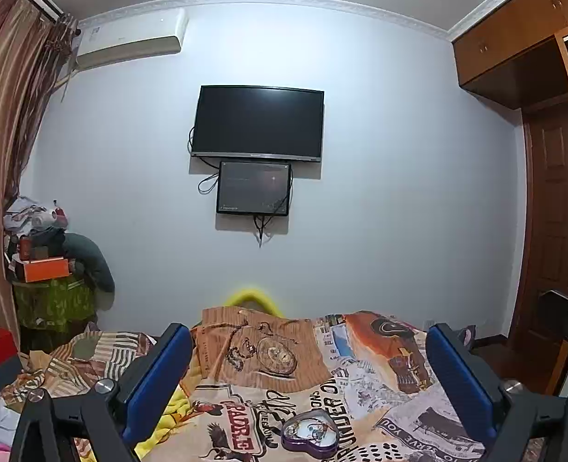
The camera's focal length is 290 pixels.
**Question:** Check the photo: how much farther is the printed bedspread seen at (382, 392) than the purple heart-shaped box seen at (309, 434)?
[1] 0.14 m
[2] 0.29 m
[3] 0.03 m
[4] 0.07 m
**Answer:** [1] 0.14 m

**Question:** Pixel (268, 162) further away than pixel (270, 412)?
[1] Yes
[2] No
**Answer:** [1] Yes

**Question:** Tell me whether pixel (282, 193) is closer to the camera than pixel (186, 437).
[1] No
[2] Yes
**Answer:** [1] No

